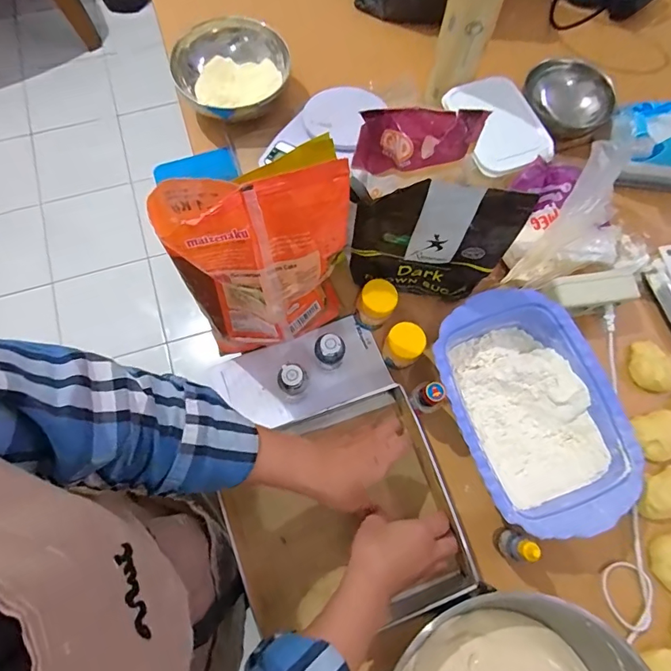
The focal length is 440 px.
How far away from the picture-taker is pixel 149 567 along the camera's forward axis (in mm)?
278

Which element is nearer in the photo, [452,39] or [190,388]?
[190,388]

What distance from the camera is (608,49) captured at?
0.756 m

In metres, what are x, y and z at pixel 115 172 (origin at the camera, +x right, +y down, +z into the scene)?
(-0.773, -0.571, 1.544)

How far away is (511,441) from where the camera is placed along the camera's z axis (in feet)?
1.713

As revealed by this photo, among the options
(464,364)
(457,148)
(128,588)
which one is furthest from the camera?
(464,364)

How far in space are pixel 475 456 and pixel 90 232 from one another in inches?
67.83

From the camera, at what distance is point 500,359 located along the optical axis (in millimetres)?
556

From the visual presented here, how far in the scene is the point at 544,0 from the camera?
0.769m

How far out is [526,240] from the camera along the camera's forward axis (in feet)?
1.917

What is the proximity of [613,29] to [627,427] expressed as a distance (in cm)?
70.8

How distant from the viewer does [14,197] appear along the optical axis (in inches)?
59.27

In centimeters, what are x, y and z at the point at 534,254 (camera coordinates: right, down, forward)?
(25.8, -10.5, 57.1)

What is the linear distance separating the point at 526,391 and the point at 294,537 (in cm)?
32.0

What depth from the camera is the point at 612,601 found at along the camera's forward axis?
1.600 ft

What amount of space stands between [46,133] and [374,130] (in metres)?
1.604

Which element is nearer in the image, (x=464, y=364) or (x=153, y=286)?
(x=464, y=364)

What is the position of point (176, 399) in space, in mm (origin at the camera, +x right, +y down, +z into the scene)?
(-127, 51, 352)

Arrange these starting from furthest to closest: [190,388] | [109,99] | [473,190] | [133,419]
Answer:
[109,99] → [473,190] → [190,388] → [133,419]

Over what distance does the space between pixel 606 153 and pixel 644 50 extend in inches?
15.22

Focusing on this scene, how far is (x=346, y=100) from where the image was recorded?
63.4 centimetres

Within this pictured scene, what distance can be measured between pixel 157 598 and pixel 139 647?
0.162 feet

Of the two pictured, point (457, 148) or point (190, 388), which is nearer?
point (190, 388)
